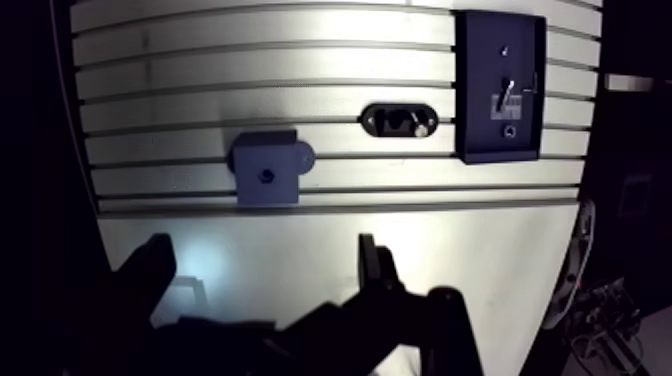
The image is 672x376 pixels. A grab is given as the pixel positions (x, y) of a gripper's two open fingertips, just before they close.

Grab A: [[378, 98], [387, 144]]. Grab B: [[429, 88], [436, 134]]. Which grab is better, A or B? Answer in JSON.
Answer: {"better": "A", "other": "slips"}

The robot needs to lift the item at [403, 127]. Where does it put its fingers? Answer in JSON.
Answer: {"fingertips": [[401, 152], [410, 98]]}

